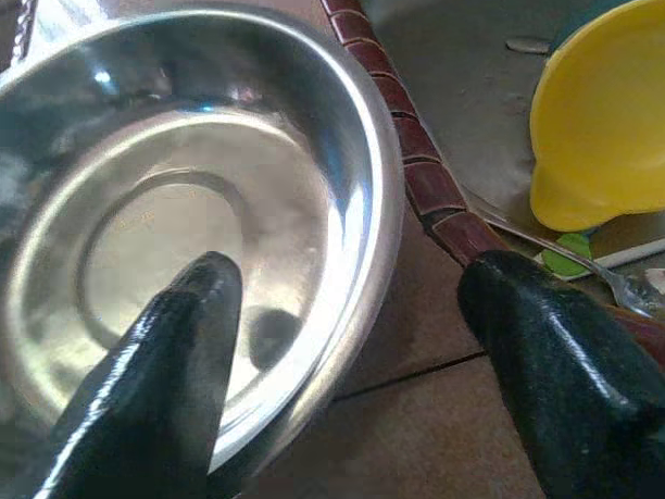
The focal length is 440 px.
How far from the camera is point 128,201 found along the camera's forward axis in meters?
0.165

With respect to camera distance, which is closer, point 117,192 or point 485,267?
point 485,267

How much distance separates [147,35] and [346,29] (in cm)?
7.3

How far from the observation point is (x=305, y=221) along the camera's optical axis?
0.139 meters

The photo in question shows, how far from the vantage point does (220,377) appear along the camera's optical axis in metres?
0.084

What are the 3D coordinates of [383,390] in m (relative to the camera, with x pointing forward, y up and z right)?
(0.102, -0.033, 0.012)

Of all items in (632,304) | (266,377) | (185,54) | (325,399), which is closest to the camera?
(325,399)

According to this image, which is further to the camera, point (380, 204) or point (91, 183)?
point (91, 183)

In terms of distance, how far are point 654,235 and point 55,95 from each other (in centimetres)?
31.3

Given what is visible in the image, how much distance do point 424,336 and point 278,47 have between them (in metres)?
0.096

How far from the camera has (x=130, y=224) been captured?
0.161 m

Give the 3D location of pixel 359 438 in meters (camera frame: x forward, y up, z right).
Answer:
(0.099, -0.043, 0.006)

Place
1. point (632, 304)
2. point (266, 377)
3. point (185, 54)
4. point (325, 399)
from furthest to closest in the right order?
point (632, 304)
point (185, 54)
point (266, 377)
point (325, 399)

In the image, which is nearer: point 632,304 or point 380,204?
point 380,204

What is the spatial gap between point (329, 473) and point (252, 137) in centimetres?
11.2

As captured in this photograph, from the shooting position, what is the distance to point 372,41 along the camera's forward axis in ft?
0.570

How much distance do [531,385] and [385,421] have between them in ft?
0.125

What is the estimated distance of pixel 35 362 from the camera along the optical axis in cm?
13.8

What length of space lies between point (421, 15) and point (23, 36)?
0.947 ft

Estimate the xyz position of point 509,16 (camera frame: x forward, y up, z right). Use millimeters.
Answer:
(350, 188, 143)

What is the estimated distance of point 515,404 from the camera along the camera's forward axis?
3.08 inches

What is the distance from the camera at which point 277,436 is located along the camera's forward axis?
7.9 centimetres

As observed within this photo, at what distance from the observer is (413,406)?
0.099 meters
